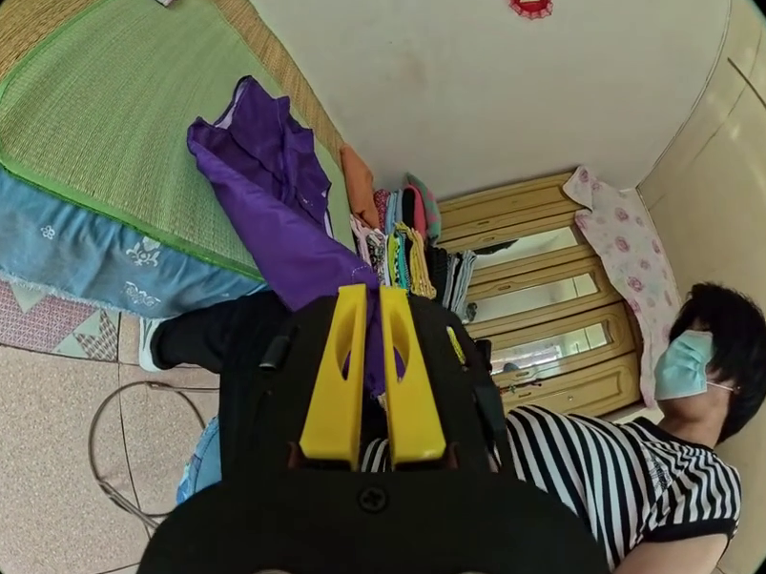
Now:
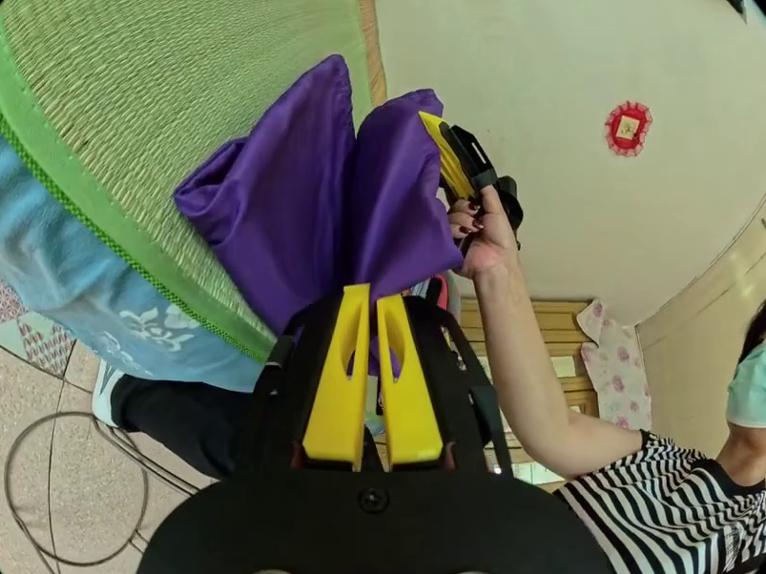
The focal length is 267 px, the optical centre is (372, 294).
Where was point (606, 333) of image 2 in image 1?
[598, 196]
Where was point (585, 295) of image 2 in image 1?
[567, 165]
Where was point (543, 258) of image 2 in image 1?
[504, 138]
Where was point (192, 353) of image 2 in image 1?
[165, 264]
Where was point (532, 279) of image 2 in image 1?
[504, 162]
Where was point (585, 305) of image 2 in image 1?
[569, 175]
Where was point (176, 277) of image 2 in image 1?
[140, 223]
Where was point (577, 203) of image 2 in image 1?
[512, 75]
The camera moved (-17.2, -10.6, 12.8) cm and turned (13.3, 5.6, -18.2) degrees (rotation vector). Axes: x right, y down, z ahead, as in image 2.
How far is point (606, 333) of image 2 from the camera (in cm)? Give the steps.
Same point in image 1: (598, 196)
Lens distortion: too large to triangulate
Estimated depth ≈ 146.0 cm
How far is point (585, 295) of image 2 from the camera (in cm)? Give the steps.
Same point in image 1: (567, 165)
Lens distortion: too large to triangulate
Estimated depth ≈ 158.3 cm
